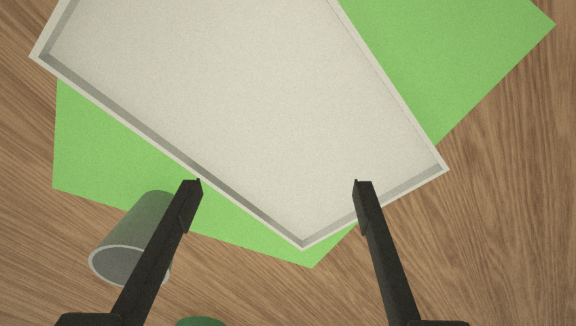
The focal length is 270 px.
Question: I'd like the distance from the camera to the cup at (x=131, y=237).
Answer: About 21.9 centimetres.

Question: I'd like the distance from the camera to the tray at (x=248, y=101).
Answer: About 22.0 centimetres.

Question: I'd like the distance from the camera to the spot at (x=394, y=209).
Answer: About 30.1 centimetres.

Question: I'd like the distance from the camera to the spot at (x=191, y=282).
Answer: About 38.0 centimetres.

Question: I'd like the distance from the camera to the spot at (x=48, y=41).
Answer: About 18.4 centimetres.

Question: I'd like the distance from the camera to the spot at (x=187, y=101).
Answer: About 22.0 centimetres.

